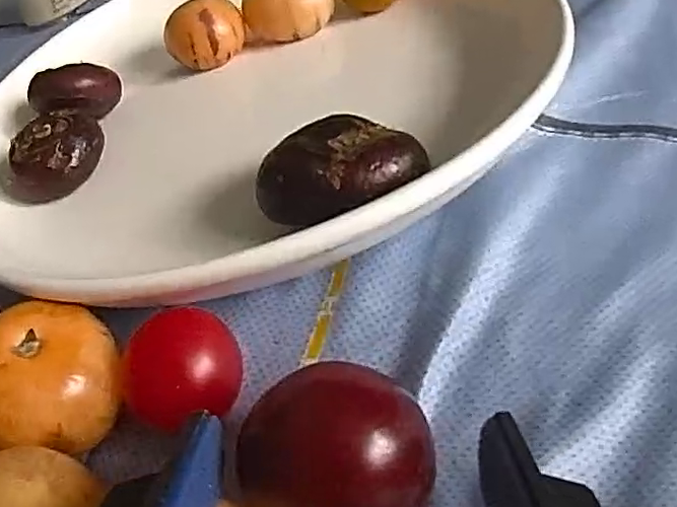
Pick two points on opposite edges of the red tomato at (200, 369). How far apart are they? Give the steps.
True size ≈ 2.9 cm
Edge pixels: (125, 369), (242, 369)
Size in the image = 242 - 125 = 117 px
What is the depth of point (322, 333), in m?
0.169
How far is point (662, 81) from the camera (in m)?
0.217
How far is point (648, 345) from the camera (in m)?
0.145
